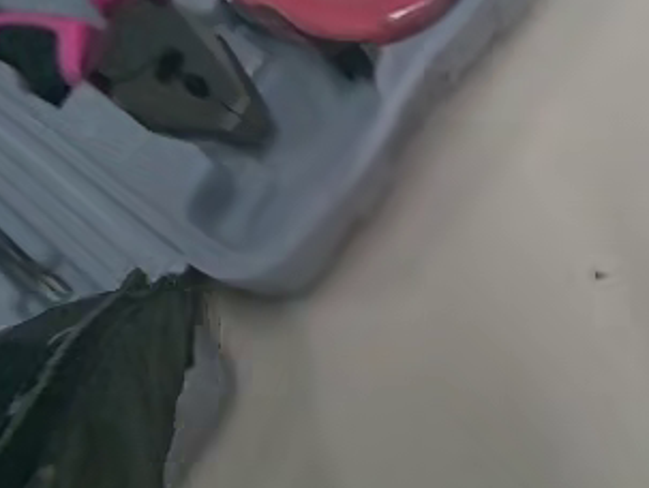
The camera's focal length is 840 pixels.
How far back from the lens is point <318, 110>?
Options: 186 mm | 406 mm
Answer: 186 mm
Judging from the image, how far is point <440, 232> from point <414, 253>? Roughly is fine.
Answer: 7 mm.
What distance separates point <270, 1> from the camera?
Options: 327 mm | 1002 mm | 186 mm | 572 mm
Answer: 186 mm
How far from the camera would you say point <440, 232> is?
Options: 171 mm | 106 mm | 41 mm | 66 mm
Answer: 171 mm
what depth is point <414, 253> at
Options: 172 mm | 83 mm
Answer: 172 mm
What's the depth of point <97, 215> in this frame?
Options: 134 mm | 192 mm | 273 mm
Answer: 192 mm
